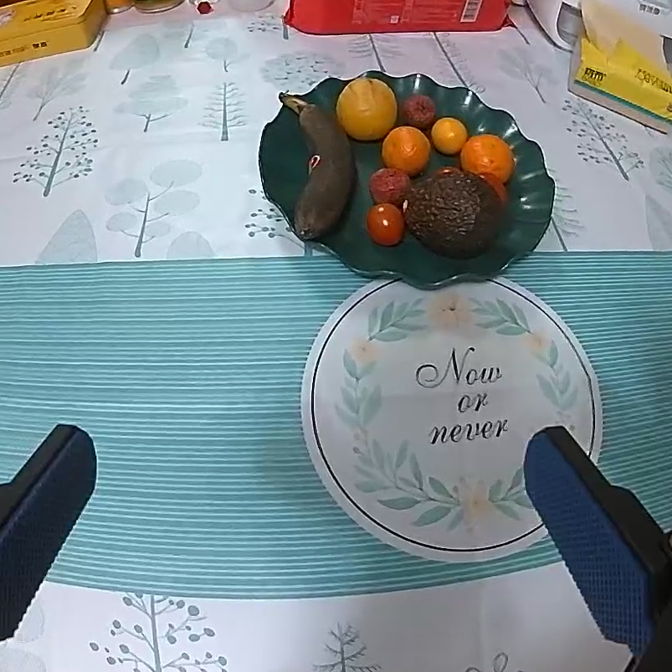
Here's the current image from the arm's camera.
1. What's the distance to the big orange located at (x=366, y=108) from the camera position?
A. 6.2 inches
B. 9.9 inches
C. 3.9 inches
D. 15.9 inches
D. 15.9 inches
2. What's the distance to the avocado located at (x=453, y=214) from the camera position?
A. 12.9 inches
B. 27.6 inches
A. 12.9 inches
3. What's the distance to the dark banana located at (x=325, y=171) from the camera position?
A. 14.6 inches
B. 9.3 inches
A. 14.6 inches
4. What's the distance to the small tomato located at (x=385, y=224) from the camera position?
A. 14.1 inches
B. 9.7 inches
A. 14.1 inches
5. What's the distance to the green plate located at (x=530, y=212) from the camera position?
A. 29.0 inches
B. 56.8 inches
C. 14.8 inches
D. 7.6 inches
C. 14.8 inches
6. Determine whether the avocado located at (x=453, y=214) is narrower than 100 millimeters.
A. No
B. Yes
B. Yes
